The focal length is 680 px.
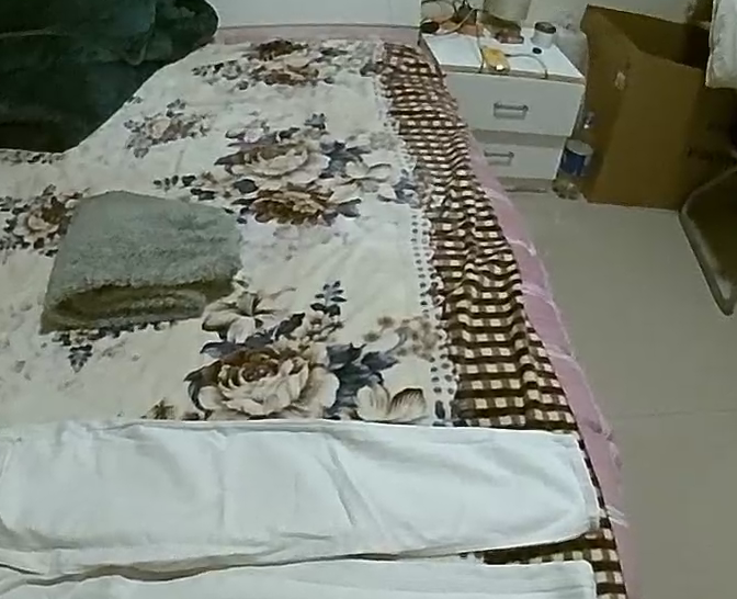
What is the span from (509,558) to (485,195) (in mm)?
723

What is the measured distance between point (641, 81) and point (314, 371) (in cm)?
151.1

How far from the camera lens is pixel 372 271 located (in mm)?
1071

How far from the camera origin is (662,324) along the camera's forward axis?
179.8cm

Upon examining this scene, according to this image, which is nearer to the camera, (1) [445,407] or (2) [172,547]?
(2) [172,547]

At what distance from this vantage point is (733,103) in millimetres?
1885

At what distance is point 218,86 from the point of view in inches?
60.46

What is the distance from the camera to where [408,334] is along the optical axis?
971mm

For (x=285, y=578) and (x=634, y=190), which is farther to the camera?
(x=634, y=190)

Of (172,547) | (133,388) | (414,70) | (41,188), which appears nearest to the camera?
(172,547)

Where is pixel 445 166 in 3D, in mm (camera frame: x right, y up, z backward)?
(153, 266, -1333)

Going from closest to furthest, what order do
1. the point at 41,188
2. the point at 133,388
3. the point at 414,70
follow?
the point at 133,388
the point at 41,188
the point at 414,70

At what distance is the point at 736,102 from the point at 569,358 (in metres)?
1.435

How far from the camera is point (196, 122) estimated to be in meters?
1.405

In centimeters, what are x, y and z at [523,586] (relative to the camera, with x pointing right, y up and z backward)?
(18.0, -31.7, -70.8)

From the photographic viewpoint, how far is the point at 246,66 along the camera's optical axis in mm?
1629

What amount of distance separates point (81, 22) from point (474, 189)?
1.008 metres

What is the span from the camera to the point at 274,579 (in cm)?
68.6

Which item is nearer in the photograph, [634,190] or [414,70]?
[414,70]

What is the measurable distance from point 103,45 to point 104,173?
46.1 centimetres

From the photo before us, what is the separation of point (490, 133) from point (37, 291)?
1401 millimetres

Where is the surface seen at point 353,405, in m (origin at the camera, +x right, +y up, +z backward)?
(-0.019, -0.136, -0.873)

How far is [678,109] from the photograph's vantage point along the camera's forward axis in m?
1.917
